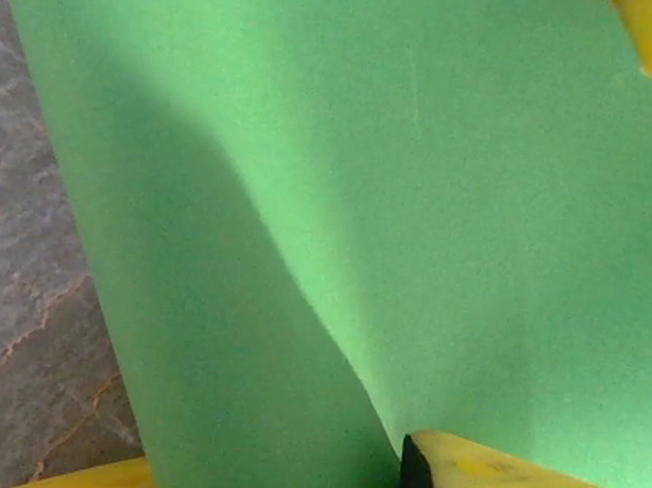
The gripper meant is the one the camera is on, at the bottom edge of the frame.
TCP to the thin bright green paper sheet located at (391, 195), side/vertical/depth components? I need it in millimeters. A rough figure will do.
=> To get to the thin bright green paper sheet located at (391, 195): 13 millimeters right, 38 millimeters up and 10 millimeters forward.
